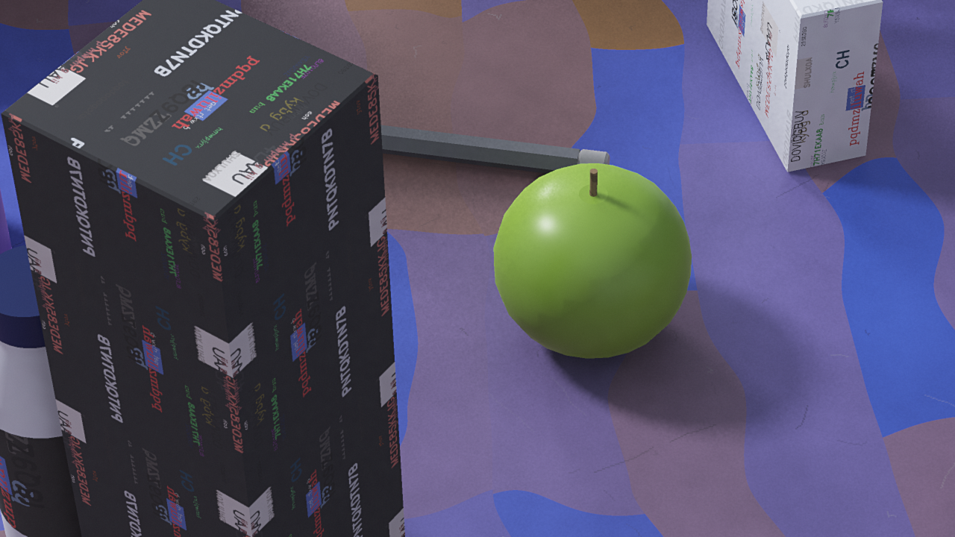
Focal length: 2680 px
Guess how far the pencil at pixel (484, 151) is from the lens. 0.960 m
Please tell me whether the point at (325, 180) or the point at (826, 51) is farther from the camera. the point at (826, 51)
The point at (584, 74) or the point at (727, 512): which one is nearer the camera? the point at (727, 512)
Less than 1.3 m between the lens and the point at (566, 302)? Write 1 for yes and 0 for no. 1
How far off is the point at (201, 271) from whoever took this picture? 0.679 m
